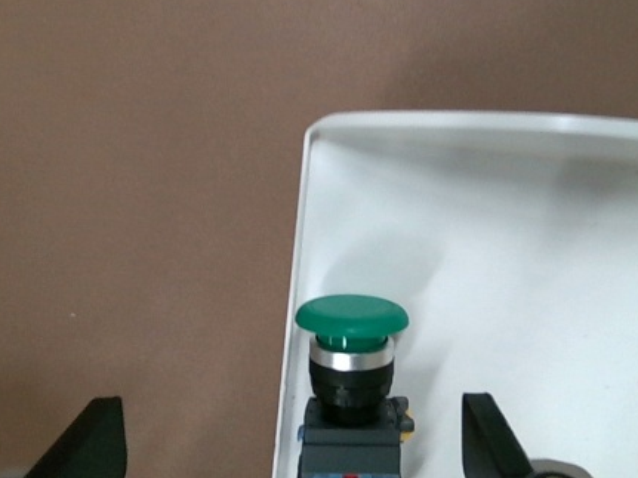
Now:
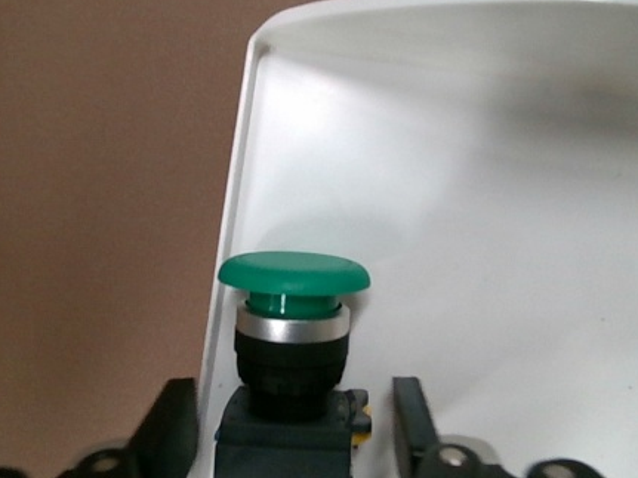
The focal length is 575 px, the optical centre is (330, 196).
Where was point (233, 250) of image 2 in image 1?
[302, 291]
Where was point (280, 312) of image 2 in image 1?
[343, 347]
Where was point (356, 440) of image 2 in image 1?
[403, 437]
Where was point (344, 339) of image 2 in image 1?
[391, 364]
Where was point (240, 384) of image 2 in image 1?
[312, 396]
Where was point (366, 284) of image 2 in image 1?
[406, 324]
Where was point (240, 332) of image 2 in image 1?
[313, 360]
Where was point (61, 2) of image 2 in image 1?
[124, 70]
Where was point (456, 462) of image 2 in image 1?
on the gripper
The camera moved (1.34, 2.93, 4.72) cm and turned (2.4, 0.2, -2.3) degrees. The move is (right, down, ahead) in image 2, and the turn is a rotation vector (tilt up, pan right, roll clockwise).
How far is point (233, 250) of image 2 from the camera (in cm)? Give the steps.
In image 1: (302, 291)
Lens distortion: small
Without the rotation = (302, 291) rotated by (-2.4, -0.2, 2.3) degrees = (295, 315)
Disparity in y = 315 - 250 = 65 px
Pixels from centre = 315 - 196 = 119 px
Depth = (focal length * move down - pixels from centre * move ahead) / disparity = (575 * 2.93 - 119 * 4.72) / 65 = (1684.75 - 561.68) / 65 = 1123.07 / 65 = 17.3 cm
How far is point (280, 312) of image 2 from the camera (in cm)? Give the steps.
In image 1: (343, 347)
Lens distortion: small
Without the rotation = (343, 347) rotated by (-2.4, -0.2, 2.3) degrees = (335, 373)
Disparity in y = 373 - 312 = 61 px
Pixels from centre = 373 - 196 = 177 px
Depth = (focal length * move down - pixels from centre * move ahead) / disparity = (575 * 2.93 - 177 * 4.72) / 61 = (1684.75 - 835.44) / 61 = 849.31 / 61 = 13.9 cm
